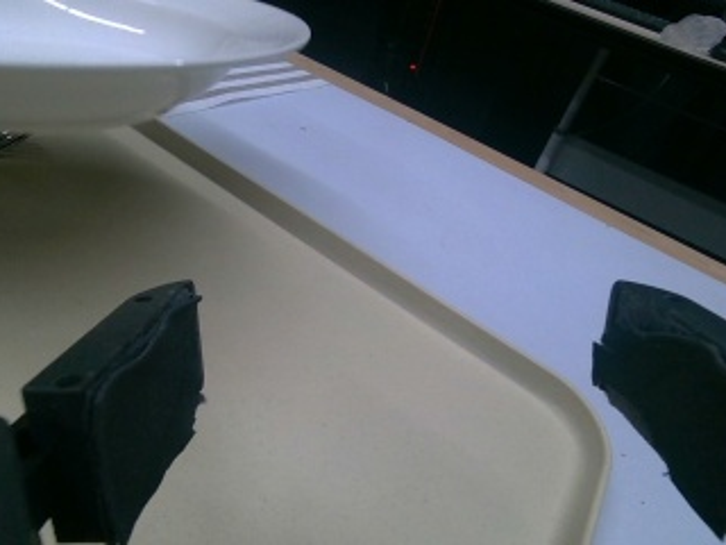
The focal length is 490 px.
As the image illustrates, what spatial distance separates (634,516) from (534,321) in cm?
10.8

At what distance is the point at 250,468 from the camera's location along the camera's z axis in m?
0.163

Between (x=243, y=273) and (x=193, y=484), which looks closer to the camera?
(x=193, y=484)

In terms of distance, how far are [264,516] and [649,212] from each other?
1781mm

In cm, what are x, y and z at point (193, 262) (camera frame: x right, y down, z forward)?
(-8.0, -0.5, 23.4)

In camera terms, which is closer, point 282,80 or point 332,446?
point 332,446

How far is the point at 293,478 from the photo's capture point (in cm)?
16.5

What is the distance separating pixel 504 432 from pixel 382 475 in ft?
0.198

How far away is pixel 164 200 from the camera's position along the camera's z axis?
0.265 m

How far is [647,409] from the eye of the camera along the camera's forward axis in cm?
8.1

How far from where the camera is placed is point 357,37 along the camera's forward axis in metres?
1.717

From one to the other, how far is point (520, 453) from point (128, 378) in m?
0.173

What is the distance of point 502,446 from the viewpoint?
0.653 ft

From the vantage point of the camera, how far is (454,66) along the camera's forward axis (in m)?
1.768

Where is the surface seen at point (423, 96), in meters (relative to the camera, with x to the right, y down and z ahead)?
(0.229, -0.673, 1.887)

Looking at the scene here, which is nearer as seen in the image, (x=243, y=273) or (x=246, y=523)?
(x=246, y=523)

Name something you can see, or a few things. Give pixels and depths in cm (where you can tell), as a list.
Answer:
- tray (334, 341): 21.9 cm
- plate (71, 57)

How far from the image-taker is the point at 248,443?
170 mm
